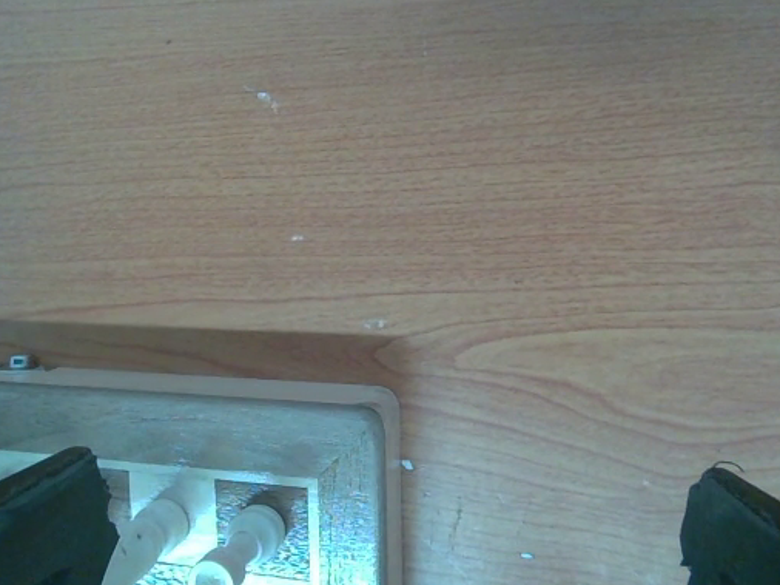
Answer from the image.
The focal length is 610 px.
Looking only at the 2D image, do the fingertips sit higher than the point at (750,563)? Yes
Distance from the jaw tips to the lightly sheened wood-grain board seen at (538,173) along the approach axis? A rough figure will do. Roughly 11 centimeters
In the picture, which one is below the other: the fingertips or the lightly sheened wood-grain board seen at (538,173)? The fingertips
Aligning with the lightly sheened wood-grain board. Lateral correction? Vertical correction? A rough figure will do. 4 centimeters right, 2 centimeters up
